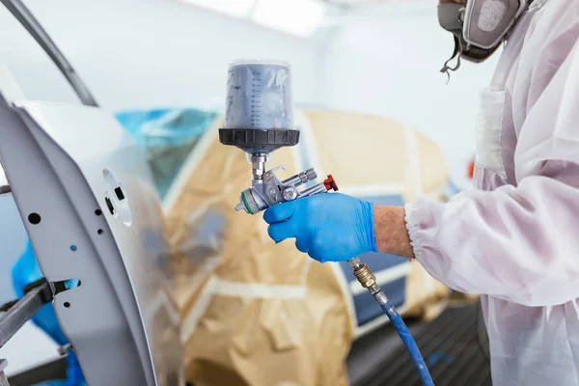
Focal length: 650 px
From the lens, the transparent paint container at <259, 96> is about 33 inches away.
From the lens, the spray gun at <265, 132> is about 33 inches away.
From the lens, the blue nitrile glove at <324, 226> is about 35 inches away.
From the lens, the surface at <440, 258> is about 33 inches away.
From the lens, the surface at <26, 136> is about 29 inches away.
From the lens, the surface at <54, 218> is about 30 inches away.
